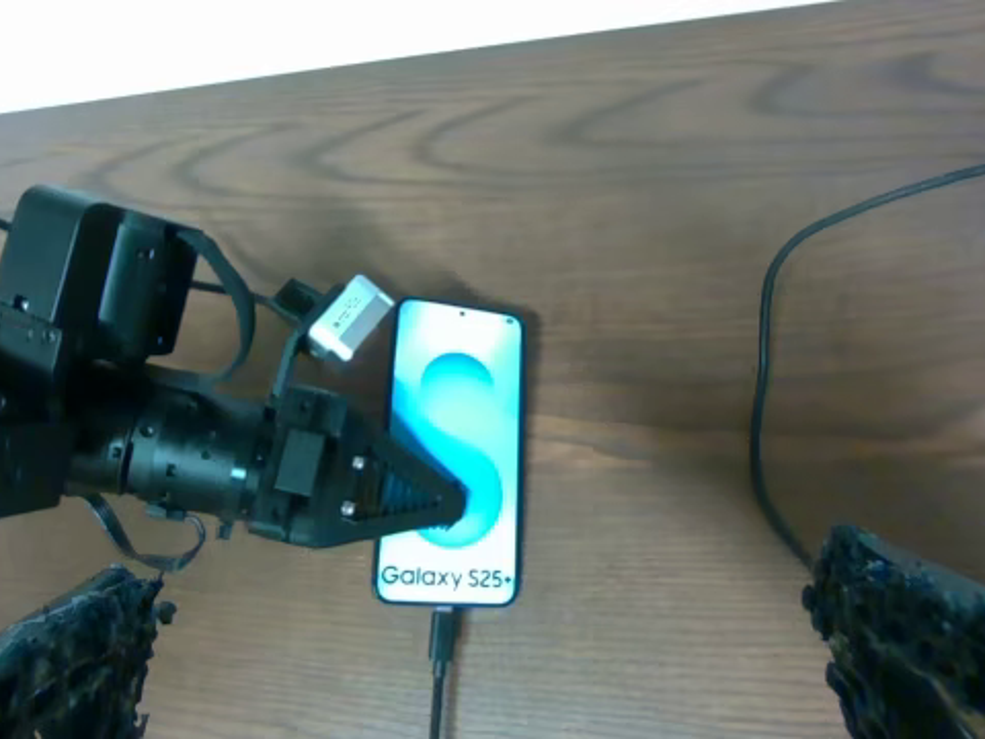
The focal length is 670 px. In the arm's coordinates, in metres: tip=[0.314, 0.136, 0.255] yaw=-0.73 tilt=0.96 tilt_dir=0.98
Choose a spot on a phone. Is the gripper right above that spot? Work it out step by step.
Phone: at (450, 565)
Where the gripper would land: (564, 707)
Offset right in the image: about -0.052 m
Offset up in the image: about 0.065 m
Image right, in the arm's axes = (cos(yaw), sin(yaw)) = (cos(-0.73), sin(-0.73)) = (0.745, -0.667)
Image up, in the arm's axes = (-sin(yaw), cos(yaw)) = (0.667, 0.745)
Move = offset right * image right + offset up * image up = -0.052 * (0.745, -0.667) + 0.065 * (0.667, 0.745) = (0.005, 0.083) m
Target = tip + move = (0.314, 0.136) + (0.005, 0.083) = (0.319, 0.219) m
Length of the move = sqrt(0.005^2 + 0.083^2) = 0.083 m
Lined up (within 0.02 m)? 0.083 >= 0.02, so no
